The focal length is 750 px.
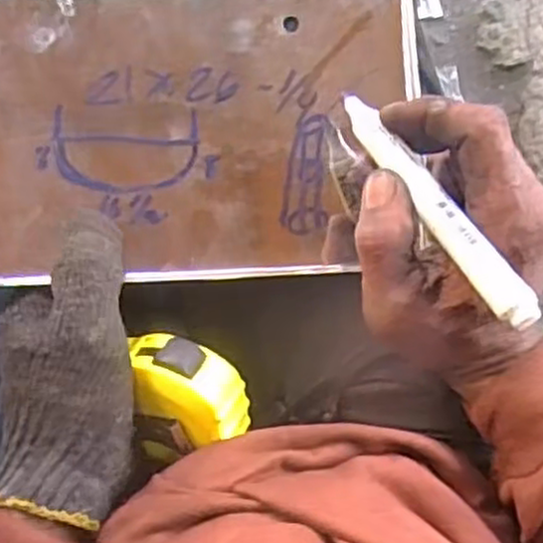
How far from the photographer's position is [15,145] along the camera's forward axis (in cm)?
35.0

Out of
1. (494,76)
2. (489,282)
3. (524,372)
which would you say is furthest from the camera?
(494,76)

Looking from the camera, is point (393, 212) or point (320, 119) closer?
point (393, 212)

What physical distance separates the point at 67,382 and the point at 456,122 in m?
0.188

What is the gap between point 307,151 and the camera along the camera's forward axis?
1.194ft

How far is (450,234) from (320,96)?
0.108 m

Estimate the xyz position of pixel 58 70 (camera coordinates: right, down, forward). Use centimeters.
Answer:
(-10.2, -9.6, 35.5)

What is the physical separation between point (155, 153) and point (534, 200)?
6.73 inches

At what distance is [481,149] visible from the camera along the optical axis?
0.969ft

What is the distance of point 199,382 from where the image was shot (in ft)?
1.058

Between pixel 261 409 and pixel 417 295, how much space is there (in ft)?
0.377

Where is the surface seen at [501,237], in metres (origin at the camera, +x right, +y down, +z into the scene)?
(0.090, -0.013, 0.298)

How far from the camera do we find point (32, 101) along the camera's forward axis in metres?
0.353

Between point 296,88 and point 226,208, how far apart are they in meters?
0.068

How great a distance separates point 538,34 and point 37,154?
1.689 ft

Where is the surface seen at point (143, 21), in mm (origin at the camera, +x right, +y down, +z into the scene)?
(-61, -120, 360)

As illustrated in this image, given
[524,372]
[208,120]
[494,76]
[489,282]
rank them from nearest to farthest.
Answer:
[489,282] < [524,372] < [208,120] < [494,76]

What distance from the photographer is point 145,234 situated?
1.154ft

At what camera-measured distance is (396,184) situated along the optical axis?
0.312 meters

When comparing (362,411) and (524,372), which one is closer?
(524,372)

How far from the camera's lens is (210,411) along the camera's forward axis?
0.321 m

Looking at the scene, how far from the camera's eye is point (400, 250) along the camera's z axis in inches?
11.95

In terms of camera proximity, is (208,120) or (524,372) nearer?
(524,372)
